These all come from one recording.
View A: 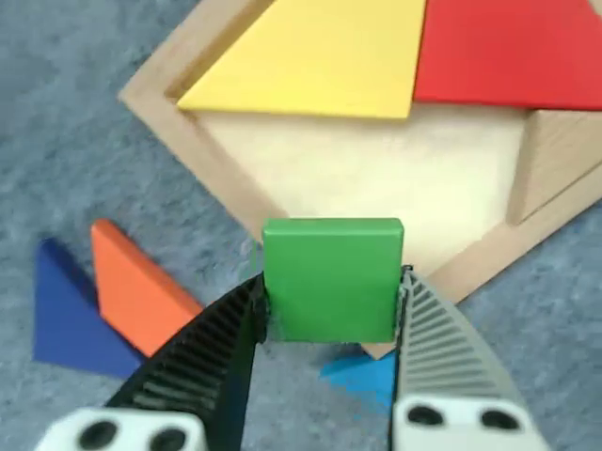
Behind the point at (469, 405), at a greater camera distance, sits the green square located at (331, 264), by 36mm.
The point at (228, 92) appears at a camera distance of 121mm.
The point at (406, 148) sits 128mm from the camera.
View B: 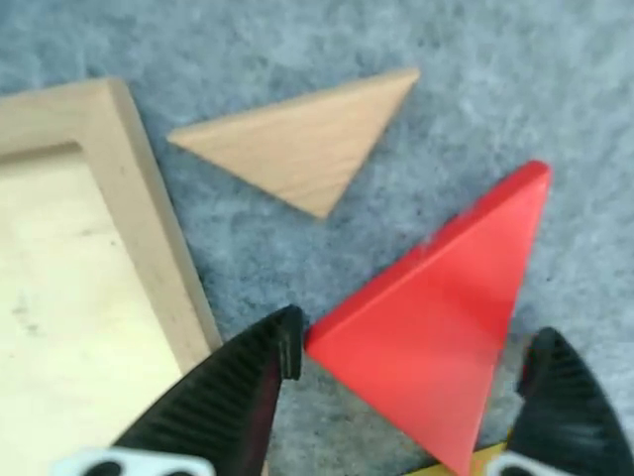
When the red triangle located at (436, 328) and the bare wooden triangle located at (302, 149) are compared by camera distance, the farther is the red triangle.
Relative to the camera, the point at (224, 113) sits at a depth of 91mm.
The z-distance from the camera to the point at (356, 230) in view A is 110mm.
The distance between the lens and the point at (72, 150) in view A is 138mm.
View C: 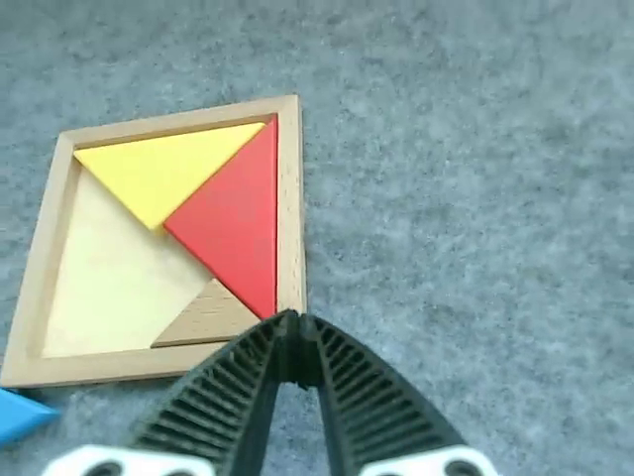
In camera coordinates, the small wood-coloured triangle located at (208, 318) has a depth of 161mm.
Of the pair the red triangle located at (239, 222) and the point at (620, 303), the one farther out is the red triangle located at (239, 222).
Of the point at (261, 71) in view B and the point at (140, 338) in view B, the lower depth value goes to the point at (261, 71) in view B.
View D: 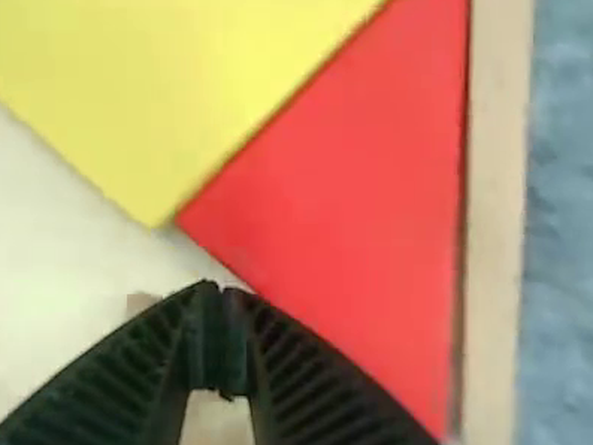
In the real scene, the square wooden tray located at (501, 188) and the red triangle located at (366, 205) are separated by 22mm, point to point.
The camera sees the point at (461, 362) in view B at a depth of 111mm.
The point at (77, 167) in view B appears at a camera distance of 91mm.
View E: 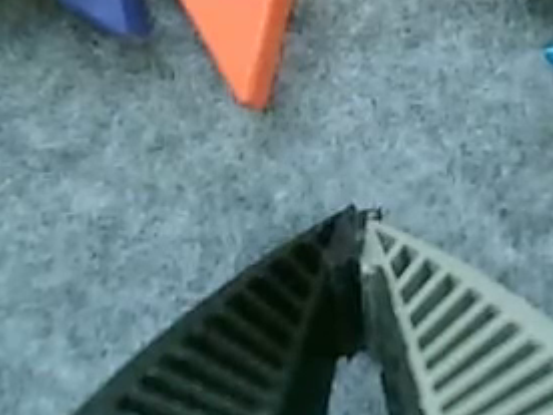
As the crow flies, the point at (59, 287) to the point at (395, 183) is 55mm.
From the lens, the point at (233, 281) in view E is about 112mm away.
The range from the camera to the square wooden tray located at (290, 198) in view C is 176mm.
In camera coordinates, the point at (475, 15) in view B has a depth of 81mm.
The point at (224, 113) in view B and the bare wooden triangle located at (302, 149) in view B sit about 19mm from each other.
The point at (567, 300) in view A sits 141mm from the camera.
